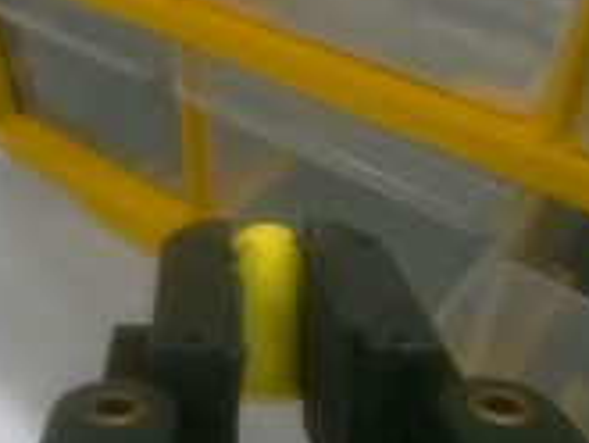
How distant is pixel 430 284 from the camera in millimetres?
258

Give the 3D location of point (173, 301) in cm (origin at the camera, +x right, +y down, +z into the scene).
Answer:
(-1.3, 0.8, 8.0)

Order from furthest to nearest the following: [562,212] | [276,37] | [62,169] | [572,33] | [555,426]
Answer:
[62,169], [276,37], [562,212], [572,33], [555,426]

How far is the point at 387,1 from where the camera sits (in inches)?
8.08

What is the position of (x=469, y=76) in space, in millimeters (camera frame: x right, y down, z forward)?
(43, -36, 202)

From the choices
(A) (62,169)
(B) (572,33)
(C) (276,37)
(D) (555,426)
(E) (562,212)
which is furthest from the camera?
(A) (62,169)

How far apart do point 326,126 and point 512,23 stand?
0.060m

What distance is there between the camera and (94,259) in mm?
324

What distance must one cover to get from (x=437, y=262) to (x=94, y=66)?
0.154 metres

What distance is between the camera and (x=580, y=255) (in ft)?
0.690

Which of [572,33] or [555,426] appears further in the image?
[572,33]

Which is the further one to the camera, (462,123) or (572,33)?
(462,123)

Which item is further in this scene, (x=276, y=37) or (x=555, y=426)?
(x=276, y=37)

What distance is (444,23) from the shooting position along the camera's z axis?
0.199m

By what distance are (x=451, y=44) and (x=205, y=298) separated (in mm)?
138

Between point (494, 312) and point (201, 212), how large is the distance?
138mm

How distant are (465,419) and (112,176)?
278mm

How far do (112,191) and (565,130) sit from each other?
0.629 ft

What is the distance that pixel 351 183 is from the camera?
25.7 cm

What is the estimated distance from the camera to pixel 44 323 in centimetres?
29.8

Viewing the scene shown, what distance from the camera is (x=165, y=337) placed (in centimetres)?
7.4

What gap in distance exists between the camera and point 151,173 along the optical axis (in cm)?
31.7

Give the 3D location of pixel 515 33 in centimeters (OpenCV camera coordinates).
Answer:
(5.1, -4.4, 19.0)
